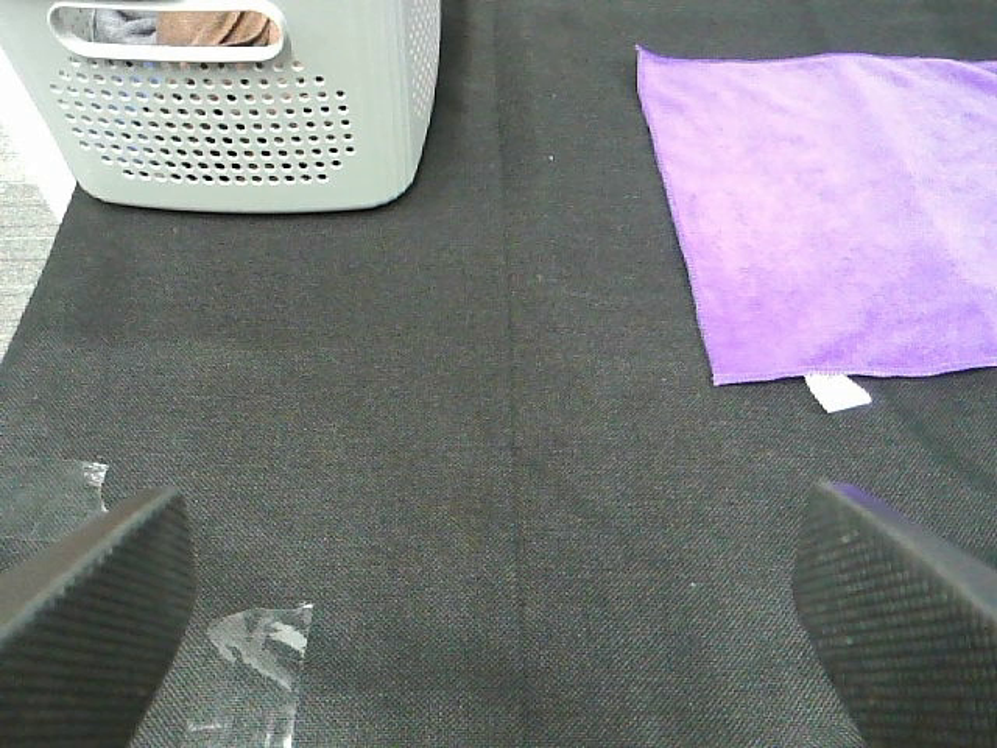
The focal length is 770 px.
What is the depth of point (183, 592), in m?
0.116
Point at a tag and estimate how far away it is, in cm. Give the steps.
Pixel: (838, 393)
Edge pixels: (812, 393), (868, 393)
Span in pixels = 868 − 812 = 56 px
True span ≈ 2.9 cm
Depth = focal length × true span / span in pixels = 770 × 2.9 / 56 = 39.9 cm
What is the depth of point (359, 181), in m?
0.466
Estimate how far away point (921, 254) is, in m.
0.467
